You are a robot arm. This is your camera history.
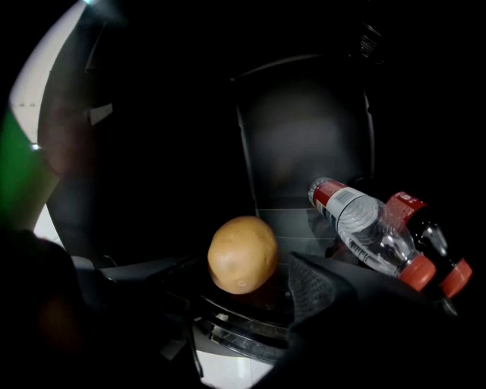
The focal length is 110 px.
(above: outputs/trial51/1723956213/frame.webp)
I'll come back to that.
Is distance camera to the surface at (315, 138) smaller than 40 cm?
Yes.
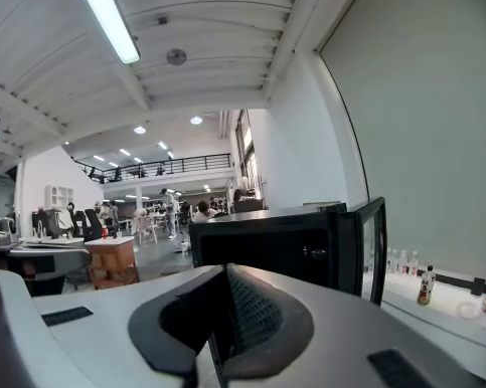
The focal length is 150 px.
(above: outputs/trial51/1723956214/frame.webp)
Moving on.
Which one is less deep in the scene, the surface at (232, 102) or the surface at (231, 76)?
The surface at (231, 76) is nearer.
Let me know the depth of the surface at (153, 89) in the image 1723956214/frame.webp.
The depth is 186.5 cm.
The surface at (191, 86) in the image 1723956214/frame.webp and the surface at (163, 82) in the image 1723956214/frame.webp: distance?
Roughly 45.7 cm.
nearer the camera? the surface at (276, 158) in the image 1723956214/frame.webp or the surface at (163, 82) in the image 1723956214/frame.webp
The surface at (163, 82) in the image 1723956214/frame.webp.
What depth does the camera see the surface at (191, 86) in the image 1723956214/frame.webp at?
208.8 cm from the camera.
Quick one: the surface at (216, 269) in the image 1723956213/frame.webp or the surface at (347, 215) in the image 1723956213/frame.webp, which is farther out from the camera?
My answer is the surface at (347, 215) in the image 1723956213/frame.webp.
